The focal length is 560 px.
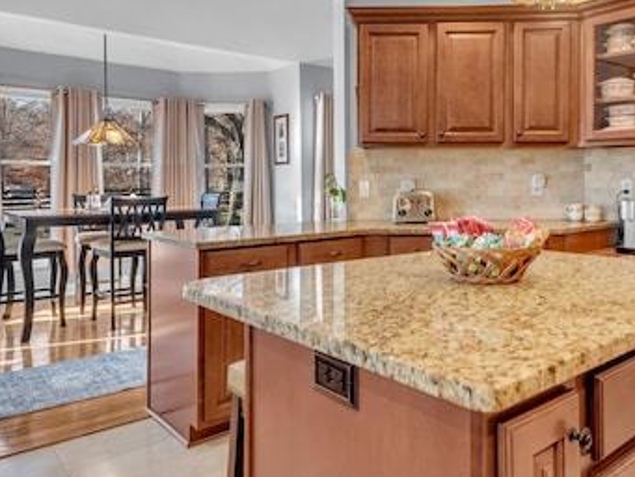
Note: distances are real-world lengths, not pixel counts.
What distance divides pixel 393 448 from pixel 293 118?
6089 mm

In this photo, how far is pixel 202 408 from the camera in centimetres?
280

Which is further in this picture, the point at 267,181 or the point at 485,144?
the point at 267,181

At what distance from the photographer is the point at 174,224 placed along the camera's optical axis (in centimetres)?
730

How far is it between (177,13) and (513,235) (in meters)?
3.91

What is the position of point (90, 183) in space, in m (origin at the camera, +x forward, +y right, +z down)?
(6.50, -2.37, -0.62)

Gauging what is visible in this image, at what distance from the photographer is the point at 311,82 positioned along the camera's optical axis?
667 cm

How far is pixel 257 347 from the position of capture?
132cm

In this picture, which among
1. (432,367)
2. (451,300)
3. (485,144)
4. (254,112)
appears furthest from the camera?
(254,112)

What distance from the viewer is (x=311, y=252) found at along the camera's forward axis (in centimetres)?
296

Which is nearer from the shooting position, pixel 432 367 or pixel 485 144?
pixel 432 367

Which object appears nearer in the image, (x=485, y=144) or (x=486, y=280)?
(x=486, y=280)

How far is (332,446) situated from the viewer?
1098 millimetres

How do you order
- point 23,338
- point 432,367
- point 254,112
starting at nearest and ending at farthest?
point 432,367 < point 23,338 < point 254,112

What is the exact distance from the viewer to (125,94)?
667 cm

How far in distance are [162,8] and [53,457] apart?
122 inches

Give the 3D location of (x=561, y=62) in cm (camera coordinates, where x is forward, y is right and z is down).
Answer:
(312, 147, -106)

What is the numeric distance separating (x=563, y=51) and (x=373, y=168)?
143cm

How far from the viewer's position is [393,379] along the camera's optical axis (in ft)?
2.87

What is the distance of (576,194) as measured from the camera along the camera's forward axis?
3.44 metres

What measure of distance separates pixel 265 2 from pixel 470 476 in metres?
3.96

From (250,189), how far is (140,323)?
2.52 meters

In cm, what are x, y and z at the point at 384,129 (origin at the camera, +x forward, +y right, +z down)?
(345, 43, -69)
